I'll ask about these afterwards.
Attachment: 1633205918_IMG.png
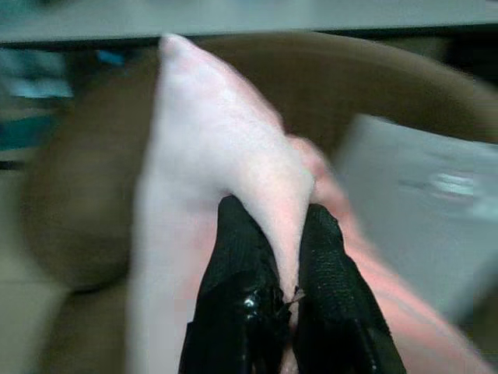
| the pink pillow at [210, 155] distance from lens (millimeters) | 105 |
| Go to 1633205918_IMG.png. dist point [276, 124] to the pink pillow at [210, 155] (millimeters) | 32 |
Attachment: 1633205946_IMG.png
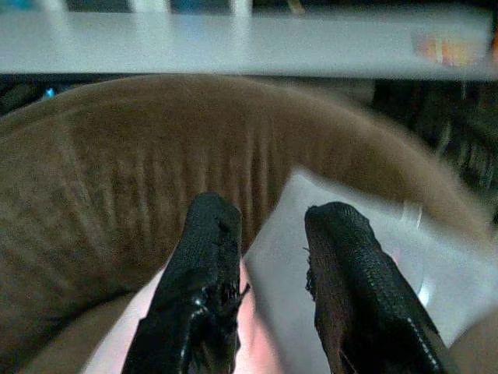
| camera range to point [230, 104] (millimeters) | 511 |
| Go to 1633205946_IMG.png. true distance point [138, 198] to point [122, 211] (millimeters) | 36 |
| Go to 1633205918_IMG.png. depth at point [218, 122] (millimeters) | 114 |
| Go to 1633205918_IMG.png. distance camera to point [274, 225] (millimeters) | 68 |
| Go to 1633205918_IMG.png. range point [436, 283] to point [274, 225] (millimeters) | 356 |
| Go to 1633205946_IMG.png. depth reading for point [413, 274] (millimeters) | 308 |
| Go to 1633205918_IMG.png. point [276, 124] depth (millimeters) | 121 |
